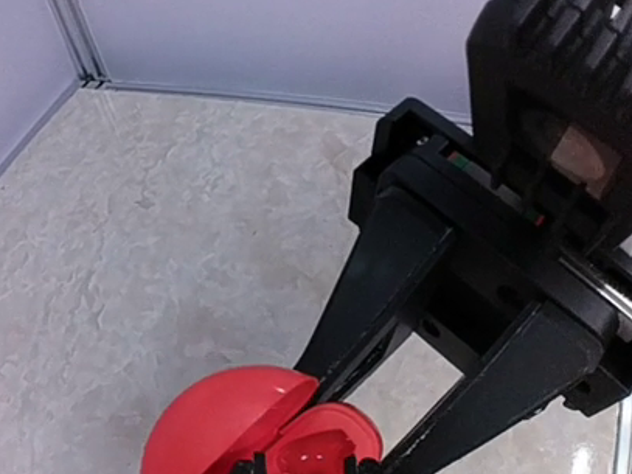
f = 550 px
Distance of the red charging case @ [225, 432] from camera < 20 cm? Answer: Yep
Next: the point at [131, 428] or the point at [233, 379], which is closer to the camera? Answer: The point at [233, 379]
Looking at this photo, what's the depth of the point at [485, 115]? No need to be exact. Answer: 8 cm
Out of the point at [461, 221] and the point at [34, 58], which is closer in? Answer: The point at [461, 221]
